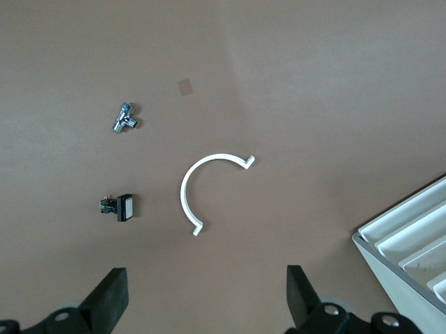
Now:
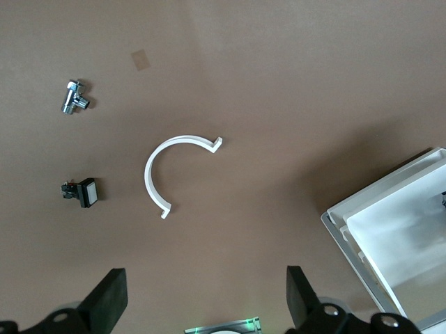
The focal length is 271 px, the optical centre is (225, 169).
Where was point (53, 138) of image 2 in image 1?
[100, 154]
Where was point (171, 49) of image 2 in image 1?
[212, 78]
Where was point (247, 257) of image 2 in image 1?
[277, 282]
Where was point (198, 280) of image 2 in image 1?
[225, 307]
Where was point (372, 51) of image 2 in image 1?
[386, 80]
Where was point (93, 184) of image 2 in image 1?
[131, 199]
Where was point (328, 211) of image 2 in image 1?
[359, 230]
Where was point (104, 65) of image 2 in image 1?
[154, 91]
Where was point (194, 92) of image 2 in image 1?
[230, 114]
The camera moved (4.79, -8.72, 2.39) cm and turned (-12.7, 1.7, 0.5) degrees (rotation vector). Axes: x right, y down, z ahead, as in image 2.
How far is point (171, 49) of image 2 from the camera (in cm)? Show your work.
Match in image 1: (212, 78)
Lens distortion: small
Corrected for the turn = (212, 78) rotated by (12.7, -1.7, -0.5) degrees = (201, 4)
Disparity in y = 4 − 49 = -45 px
Pixels from centre = 4 − 169 = -165 px
Depth = (focal length × move down − pixels from centre × move ahead) ÷ disparity = (271 × (-8.72) − (-165) × 2.39) ÷ (-45) = (-2363.12 − (-394.35)) ÷ (-45) = -1968.77 ÷ (-45) = 43.8 cm
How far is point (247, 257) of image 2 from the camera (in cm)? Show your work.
Match in image 1: (277, 282)
Lens distortion: small
Corrected for the turn = (277, 282) rotated by (12.7, -1.7, -0.5) degrees = (266, 216)
Disparity in y = 216 − 257 = -41 px
Pixels from centre = 216 − 169 = 47 px
Depth = (focal length × move down − pixels from centre × move ahead) ÷ disparity = (271 × (-8.72) − 47 × 2.39) ÷ (-41) = (-2363.12 − 112.33) ÷ (-41) = -2475.45 ÷ (-41) = 60.4 cm
